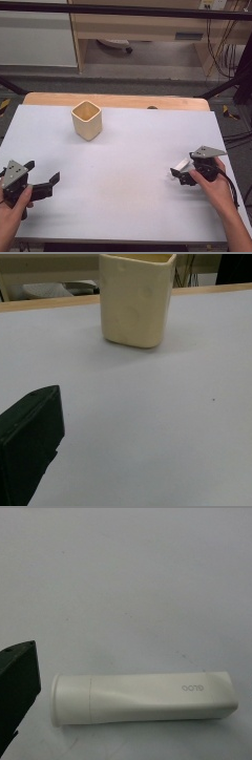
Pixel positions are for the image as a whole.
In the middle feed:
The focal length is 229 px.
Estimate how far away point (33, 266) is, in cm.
122.7
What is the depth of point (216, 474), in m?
0.183
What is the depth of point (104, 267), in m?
0.248
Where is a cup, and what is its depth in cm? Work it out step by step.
Location: (136, 298)
Endpoints: (100, 301), (169, 301)
Size in the image = 169 - 100 = 69 px
Real size: about 8.4 cm
Depth = focal length * real size / size in the image = 229 * 8.4 / 69 = 27.9 cm
